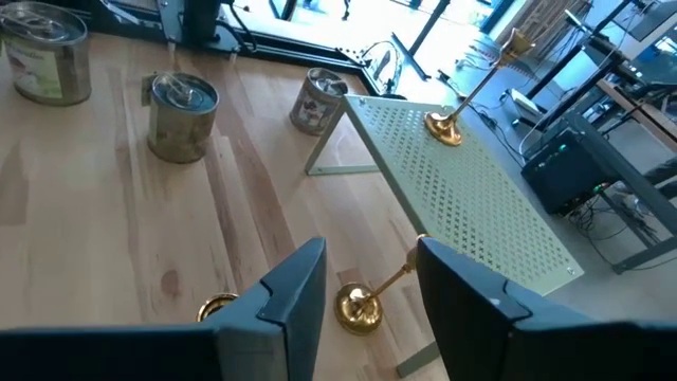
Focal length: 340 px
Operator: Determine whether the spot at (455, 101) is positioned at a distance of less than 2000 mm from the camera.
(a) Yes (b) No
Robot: (b) No
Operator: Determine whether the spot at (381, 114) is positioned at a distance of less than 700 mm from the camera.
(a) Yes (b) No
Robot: (a) Yes
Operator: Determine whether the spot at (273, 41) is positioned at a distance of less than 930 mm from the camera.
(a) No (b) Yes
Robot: (b) Yes
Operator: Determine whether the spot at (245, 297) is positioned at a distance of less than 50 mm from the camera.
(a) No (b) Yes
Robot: (a) No
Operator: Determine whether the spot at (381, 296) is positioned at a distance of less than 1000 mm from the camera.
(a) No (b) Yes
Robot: (b) Yes
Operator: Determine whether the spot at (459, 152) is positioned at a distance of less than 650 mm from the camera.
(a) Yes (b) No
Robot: (a) Yes
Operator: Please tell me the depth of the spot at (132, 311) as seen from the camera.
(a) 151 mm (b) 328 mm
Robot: (b) 328 mm
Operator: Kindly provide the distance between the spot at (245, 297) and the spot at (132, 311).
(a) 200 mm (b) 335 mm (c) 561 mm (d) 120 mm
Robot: (b) 335 mm
